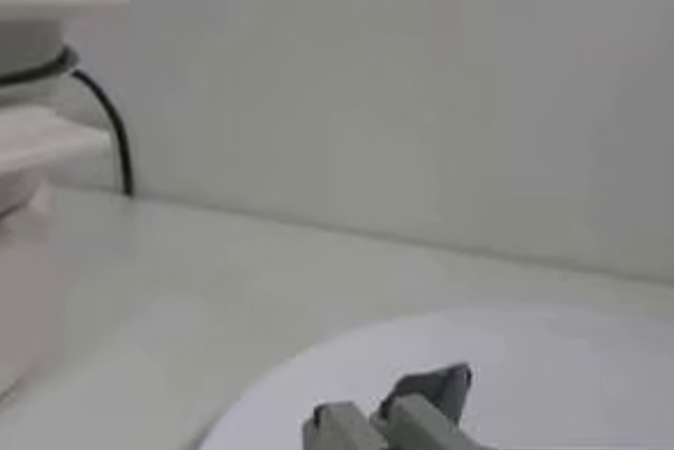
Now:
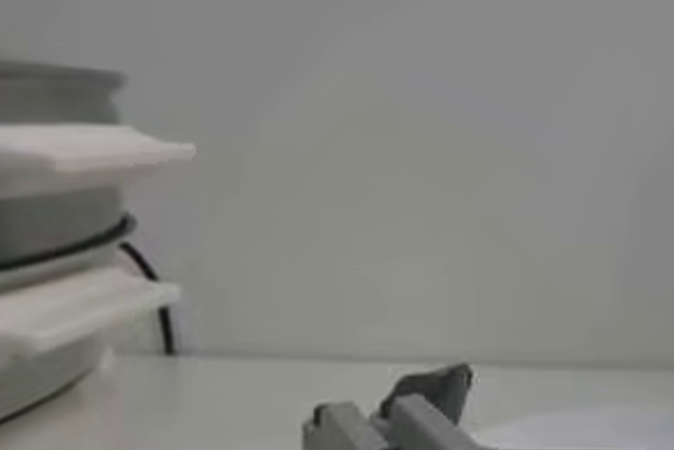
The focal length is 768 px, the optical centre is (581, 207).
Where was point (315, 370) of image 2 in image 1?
[273, 232]
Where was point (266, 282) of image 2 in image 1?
[229, 136]
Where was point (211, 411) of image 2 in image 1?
[158, 257]
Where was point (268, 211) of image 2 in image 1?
[236, 63]
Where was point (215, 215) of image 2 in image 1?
[182, 60]
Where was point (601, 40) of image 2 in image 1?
out of view
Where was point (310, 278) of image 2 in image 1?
[273, 137]
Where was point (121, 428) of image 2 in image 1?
[51, 265]
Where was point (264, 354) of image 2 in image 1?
[222, 206]
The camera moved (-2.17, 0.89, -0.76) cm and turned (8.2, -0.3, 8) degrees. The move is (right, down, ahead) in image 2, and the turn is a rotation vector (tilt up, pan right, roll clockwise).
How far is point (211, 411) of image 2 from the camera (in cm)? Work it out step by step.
Same point in image 1: (158, 257)
Lens distortion: small
Without the rotation = (158, 257) rotated by (-8.2, 0.3, -8) degrees = (172, 429)
Shift in x = 172 - 211 = -39 px
Pixels from centre = 172 - 581 = -409 px
Depth = (focal length × move right - pixels from centre × move ahead) / shift = (768 × (-2.17) - (-409) × (-0.76)) / (-39) = (-1666.56 - 310.84) / (-39) = -1977.4 / (-39) = 50.7 cm
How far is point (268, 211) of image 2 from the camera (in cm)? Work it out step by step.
Same point in image 1: (236, 63)
Lens distortion: small
Without the rotation = (236, 63) rotated by (-8.2, 0.3, -8) degrees = (236, 223)
Shift in x = 236 - 268 = -32 px
Pixels from centre = 236 - 581 = -345 px
Depth = (focal length × move right - pixels from centre × move ahead) / shift = (768 × (-2.17) - (-345) × (-0.76)) / (-32) = (-1666.56 - 262.2) / (-32) = -1928.76 / (-32) = 60.3 cm
